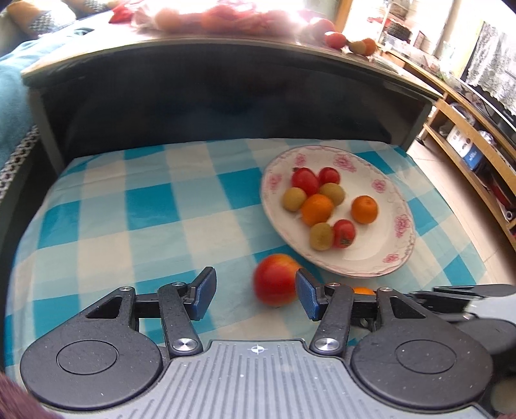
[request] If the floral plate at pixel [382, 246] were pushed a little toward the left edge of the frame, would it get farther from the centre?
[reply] no
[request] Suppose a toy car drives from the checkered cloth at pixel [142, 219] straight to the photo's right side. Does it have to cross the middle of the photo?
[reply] yes
